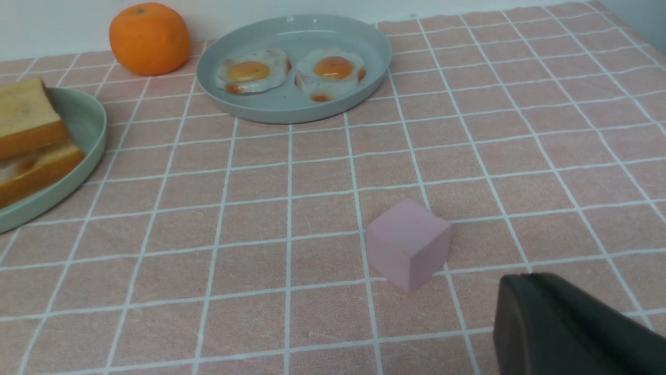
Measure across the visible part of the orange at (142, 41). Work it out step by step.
Real size ≈ 7.7 cm
Edges: (111, 49), (188, 30)
Size in pixels = sqrt((188 - 111)^2 + (49 - 30)^2) = 79 px
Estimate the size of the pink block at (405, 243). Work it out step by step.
Real size ≈ 4.7 cm
Edges: (385, 276), (428, 210)
Size in pixels = sqrt((428 - 385)^2 + (276 - 210)^2) = 79 px
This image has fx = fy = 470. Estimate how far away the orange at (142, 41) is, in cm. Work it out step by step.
Distance = focal length * real size / size in pixels = 470 * 7.7 / 79 = 45.8 cm
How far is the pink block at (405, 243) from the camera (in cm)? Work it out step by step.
Distance = focal length * real size / size in pixels = 470 * 4.7 / 79 = 28.0 cm
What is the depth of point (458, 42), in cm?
50.0
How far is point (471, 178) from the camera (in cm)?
34.5
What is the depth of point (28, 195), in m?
0.360
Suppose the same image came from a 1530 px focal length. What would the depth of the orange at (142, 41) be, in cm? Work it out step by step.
Distance = focal length * real size / size in pixels = 1530 * 7.7 / 79 = 149.1 cm
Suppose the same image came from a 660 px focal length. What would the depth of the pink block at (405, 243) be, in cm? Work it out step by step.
Distance = focal length * real size / size in pixels = 660 * 4.7 / 79 = 39.3 cm
